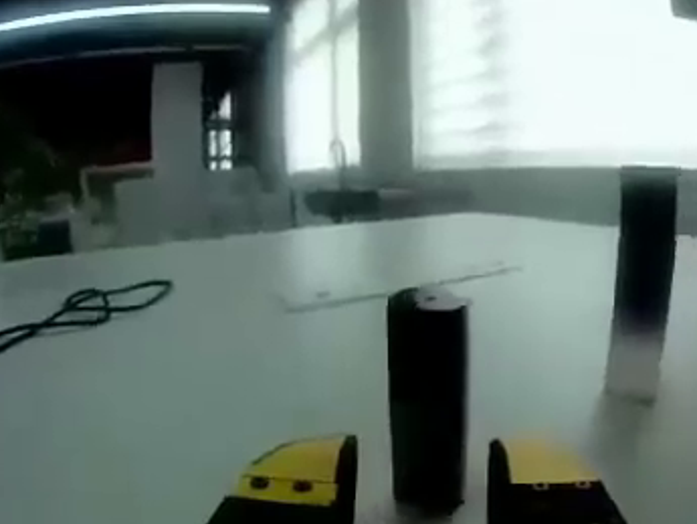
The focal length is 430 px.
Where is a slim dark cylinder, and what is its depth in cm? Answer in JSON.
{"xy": [425, 314], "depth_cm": 12.0}
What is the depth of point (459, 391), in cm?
13.0
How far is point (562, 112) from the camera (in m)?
1.43
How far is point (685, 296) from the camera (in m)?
0.38
